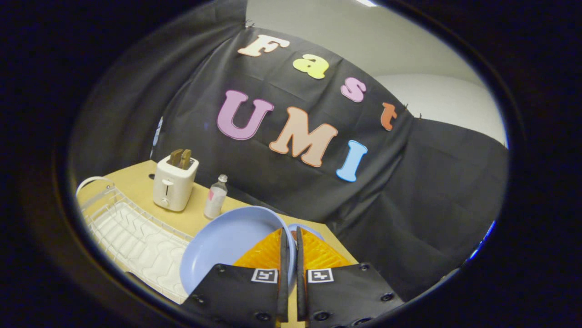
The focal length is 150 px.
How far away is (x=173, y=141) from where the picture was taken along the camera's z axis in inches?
26.64

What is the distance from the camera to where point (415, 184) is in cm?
82.6

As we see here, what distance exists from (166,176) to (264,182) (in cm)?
56.6

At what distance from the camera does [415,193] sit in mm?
798

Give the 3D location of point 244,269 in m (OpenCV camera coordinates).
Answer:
(-0.027, 0.065, 0.063)

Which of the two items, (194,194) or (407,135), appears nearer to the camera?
(194,194)

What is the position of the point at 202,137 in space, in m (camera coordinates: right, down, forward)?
(-0.518, -0.209, 0.720)

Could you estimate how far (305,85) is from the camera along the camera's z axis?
2.599 feet

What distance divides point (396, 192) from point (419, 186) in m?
0.208

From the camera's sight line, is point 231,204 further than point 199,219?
Yes

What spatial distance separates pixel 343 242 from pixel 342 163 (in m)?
0.745

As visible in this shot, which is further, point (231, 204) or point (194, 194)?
point (231, 204)

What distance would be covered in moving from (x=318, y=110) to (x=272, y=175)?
54.0 cm

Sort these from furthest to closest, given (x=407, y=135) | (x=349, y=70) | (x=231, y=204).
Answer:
1. (x=407, y=135)
2. (x=349, y=70)
3. (x=231, y=204)

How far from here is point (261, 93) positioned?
0.748 m

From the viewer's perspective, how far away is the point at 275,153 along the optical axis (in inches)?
32.74

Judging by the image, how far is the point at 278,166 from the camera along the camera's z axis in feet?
2.785

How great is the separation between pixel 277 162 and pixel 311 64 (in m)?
0.821

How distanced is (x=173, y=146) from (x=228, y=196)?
1.657 ft

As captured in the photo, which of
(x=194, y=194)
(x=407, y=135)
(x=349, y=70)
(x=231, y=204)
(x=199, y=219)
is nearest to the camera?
(x=199, y=219)

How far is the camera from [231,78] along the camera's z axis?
26.80 inches

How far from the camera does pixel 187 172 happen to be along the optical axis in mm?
391

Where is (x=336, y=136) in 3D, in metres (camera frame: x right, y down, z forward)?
(0.278, -0.240, 0.903)
